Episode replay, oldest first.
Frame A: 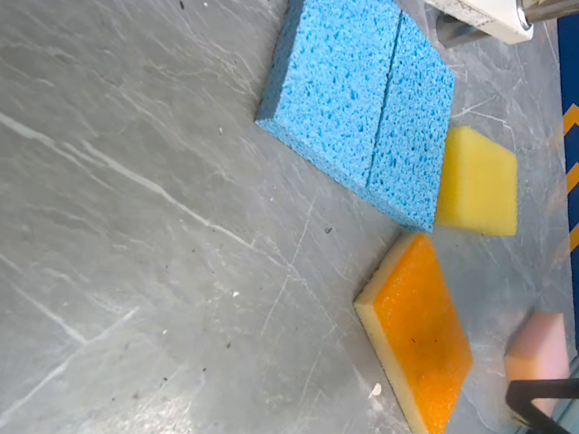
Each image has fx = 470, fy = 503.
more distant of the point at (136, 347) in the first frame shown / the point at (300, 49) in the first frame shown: the point at (300, 49) in the first frame shown
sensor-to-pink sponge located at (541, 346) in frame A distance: 43.9 centimeters
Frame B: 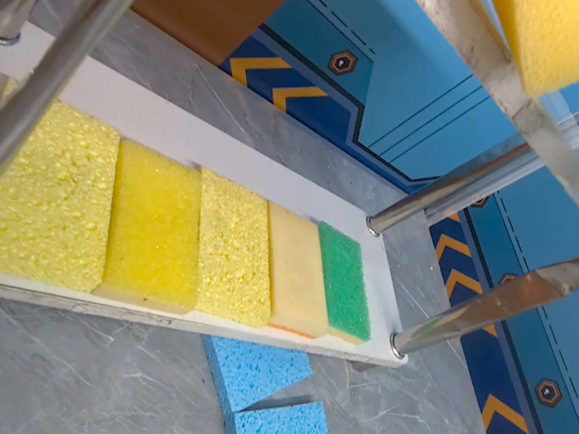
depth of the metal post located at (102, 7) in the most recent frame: 15.5 centimeters
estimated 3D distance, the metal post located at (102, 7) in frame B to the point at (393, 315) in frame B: 50.7 centimeters
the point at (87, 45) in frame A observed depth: 17.9 centimeters
